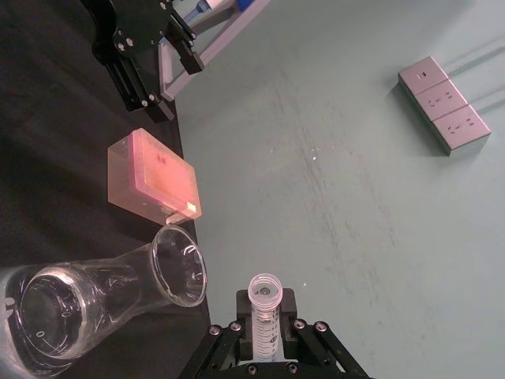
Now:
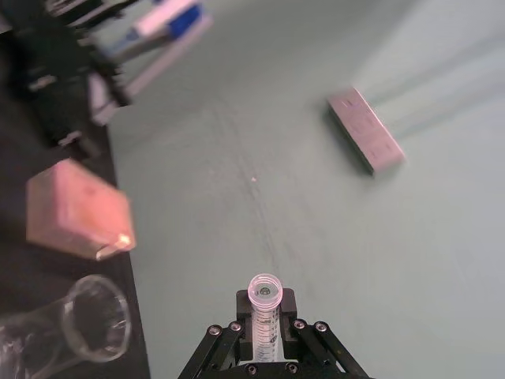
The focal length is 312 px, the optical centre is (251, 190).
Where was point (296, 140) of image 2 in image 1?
[362, 117]
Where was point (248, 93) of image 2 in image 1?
[312, 69]
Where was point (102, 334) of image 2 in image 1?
[183, 282]
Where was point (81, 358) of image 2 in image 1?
[165, 302]
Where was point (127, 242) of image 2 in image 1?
[194, 210]
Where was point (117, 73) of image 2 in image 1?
[192, 37]
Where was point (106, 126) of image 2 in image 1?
[174, 101]
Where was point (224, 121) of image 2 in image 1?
[285, 98]
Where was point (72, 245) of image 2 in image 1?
[146, 210]
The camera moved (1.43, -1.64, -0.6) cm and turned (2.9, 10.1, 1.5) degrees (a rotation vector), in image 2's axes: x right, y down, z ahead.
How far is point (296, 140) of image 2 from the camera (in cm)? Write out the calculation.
Same point in image 1: (362, 117)
Lens distortion: small
Corrected for the turn = (362, 117) rotated by (-2.9, -10.1, -1.5) degrees = (301, 134)
Disparity in y = 134 − 140 = -6 px, too small to triangulate
Estimated depth ≈ 89.5 cm
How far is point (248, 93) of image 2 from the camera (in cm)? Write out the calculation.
Same point in image 1: (312, 69)
Lens distortion: small
Corrected for the turn = (312, 69) rotated by (-2.9, -10.1, -1.5) degrees = (253, 88)
Disparity in x = 253 − 248 = 5 px, too small to triangulate
Estimated depth ≈ 100.2 cm
